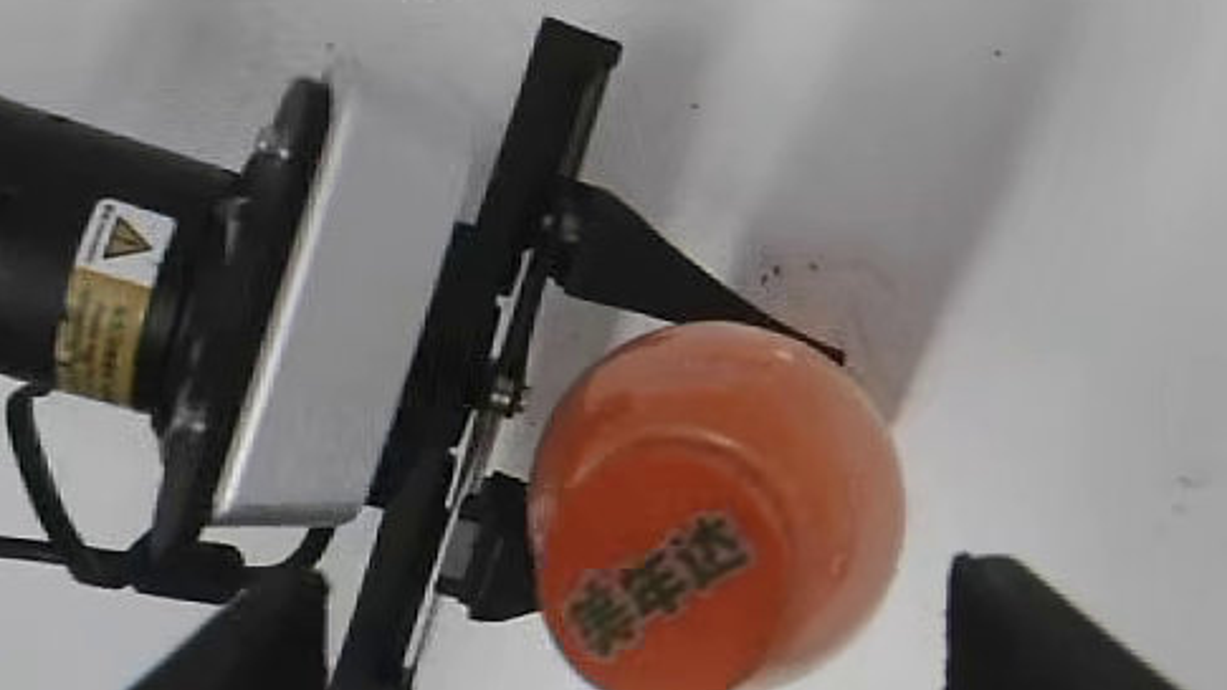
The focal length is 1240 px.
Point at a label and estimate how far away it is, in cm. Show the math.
Position in the image: (125, 243)
Opposite edges: (85, 396), (135, 205)
Apparent size = √((135 − 85)² + (396 − 205)²) = 197 px
Actual size ≈ 4.1 cm
Depth = focal length × actual size ÷ apparent size = 1240 × 4.1 ÷ 197 = 25.8 cm
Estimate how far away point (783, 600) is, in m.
0.140
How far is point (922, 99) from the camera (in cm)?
36.9
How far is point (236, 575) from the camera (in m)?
0.304
